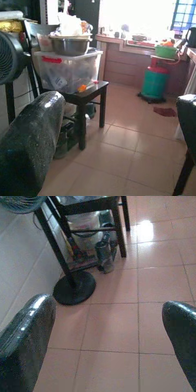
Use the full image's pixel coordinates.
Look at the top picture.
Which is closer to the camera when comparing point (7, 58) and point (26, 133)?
point (26, 133)

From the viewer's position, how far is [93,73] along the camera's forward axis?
4.468 feet

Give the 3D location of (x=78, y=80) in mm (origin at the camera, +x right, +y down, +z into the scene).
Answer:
(-129, -120, 1173)

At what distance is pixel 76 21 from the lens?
1166mm

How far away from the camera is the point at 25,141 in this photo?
0.203 feet

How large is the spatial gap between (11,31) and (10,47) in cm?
37.5

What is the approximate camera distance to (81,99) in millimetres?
1116

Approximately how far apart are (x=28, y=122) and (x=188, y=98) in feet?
0.256

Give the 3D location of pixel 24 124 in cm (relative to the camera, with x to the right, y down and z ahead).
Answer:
(-2.7, 1.0, 6.7)

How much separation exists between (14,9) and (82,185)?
1.177 m

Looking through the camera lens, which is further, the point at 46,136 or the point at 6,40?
the point at 6,40

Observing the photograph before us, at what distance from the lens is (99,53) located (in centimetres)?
132.5

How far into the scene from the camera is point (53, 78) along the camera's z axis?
3.811 ft

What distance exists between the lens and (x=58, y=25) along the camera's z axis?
4.673 feet

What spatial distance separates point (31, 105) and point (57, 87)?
3.675 feet

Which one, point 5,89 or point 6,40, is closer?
point 6,40

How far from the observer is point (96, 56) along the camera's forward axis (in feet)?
4.292
